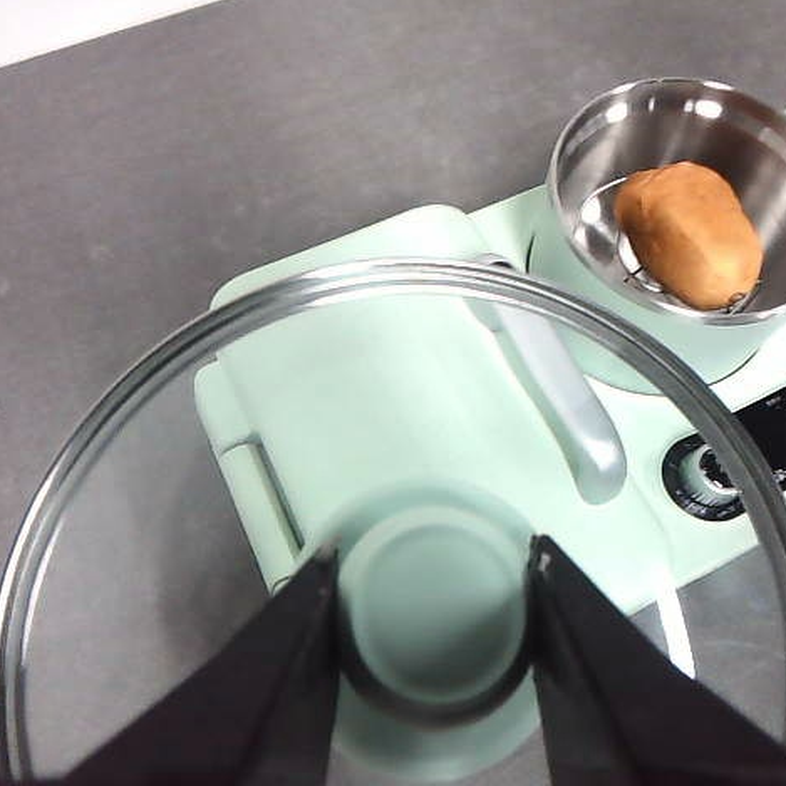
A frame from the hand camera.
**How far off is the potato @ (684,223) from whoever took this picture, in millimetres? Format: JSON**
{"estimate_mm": 397}

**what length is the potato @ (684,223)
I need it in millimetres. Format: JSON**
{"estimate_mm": 84}

